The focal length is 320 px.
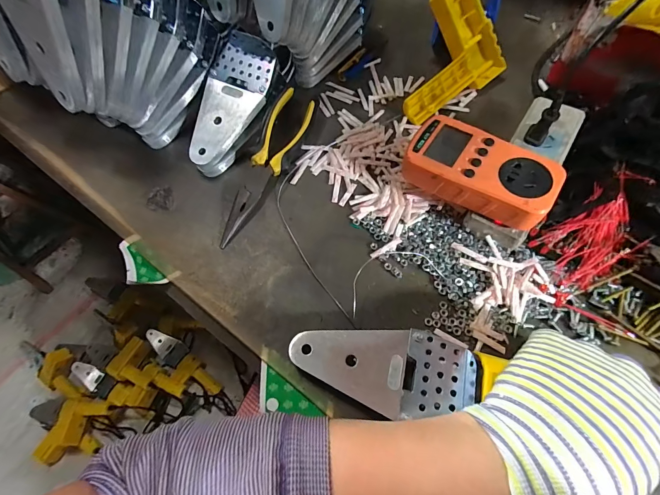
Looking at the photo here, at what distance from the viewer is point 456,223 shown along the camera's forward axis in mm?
320

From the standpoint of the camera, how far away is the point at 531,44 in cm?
42.6

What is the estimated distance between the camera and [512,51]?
42.3 cm

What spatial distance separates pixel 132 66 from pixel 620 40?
48.0cm

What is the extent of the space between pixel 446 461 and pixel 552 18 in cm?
56.5

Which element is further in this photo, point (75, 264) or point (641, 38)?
point (75, 264)

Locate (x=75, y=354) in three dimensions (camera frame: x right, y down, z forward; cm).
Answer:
(-75.3, 31.6, 95.4)

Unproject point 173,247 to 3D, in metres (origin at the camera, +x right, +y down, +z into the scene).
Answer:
(-0.152, 0.000, 0.312)

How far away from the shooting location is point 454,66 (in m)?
0.38

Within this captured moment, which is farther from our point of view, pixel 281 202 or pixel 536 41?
pixel 536 41

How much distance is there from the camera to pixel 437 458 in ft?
0.57

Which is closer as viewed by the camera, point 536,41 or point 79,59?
point 79,59

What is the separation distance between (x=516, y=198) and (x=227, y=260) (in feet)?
0.85

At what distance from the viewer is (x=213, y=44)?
1.146 ft

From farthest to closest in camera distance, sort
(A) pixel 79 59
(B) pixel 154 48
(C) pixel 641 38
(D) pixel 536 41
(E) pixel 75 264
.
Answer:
(E) pixel 75 264 → (D) pixel 536 41 → (C) pixel 641 38 → (B) pixel 154 48 → (A) pixel 79 59

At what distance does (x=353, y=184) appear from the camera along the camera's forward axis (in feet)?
1.12

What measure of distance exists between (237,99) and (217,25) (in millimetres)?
94

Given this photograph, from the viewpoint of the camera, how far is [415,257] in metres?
0.31

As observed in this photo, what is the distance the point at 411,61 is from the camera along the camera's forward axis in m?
0.41

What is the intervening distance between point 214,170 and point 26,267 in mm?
1082

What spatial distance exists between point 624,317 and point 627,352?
32mm

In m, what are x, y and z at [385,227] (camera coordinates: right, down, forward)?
(0.055, -0.020, 0.320)

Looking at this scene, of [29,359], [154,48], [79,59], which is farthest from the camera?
[29,359]
